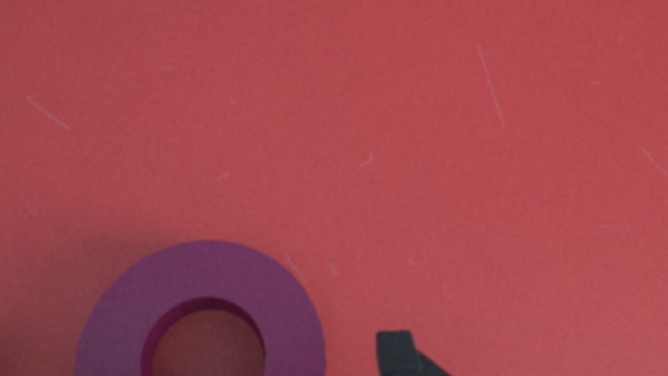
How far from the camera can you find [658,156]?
0.214 m

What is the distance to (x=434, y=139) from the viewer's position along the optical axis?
0.666 ft

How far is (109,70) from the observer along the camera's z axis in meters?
0.195

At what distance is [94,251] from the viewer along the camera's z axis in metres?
0.170

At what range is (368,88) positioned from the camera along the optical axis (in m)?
0.207

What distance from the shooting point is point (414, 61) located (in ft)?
0.706

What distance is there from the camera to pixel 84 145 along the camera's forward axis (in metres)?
0.183

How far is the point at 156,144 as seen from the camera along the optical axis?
187 mm

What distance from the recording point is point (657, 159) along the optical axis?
0.700 feet
